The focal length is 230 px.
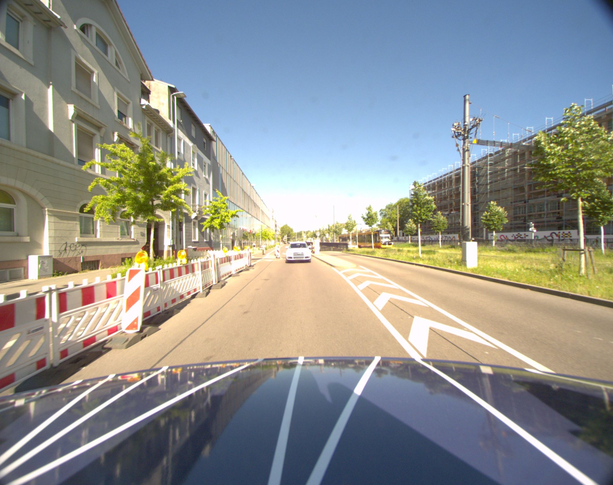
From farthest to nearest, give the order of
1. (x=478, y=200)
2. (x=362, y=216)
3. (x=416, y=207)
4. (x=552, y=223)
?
(x=478, y=200) > (x=552, y=223) > (x=362, y=216) > (x=416, y=207)

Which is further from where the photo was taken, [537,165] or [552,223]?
[552,223]

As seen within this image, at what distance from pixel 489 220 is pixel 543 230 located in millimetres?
20144

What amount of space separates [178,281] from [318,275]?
665 cm

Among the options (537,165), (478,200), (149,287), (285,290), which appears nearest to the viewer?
(149,287)

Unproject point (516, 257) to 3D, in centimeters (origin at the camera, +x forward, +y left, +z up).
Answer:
(1779, -1614, -114)

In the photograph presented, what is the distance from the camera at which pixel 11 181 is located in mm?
8162

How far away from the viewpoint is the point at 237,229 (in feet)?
144

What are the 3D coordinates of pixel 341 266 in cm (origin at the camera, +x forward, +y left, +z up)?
(1333, -204, -144)

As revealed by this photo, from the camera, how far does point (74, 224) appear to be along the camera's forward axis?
34.8 feet

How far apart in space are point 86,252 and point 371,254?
2156 centimetres

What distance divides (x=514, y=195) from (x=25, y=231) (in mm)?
64577

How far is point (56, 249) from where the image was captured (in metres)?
9.76

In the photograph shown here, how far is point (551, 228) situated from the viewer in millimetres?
40401

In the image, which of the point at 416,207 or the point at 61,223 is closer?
the point at 61,223

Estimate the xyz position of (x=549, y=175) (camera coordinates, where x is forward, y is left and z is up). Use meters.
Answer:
(8.62, -8.98, 2.48)

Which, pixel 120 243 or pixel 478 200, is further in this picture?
pixel 478 200

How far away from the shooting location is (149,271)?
32.2ft

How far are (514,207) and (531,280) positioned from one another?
174 feet

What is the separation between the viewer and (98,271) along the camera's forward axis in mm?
11917

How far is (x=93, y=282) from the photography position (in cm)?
934

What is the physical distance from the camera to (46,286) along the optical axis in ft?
26.9

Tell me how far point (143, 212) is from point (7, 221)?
4681 millimetres
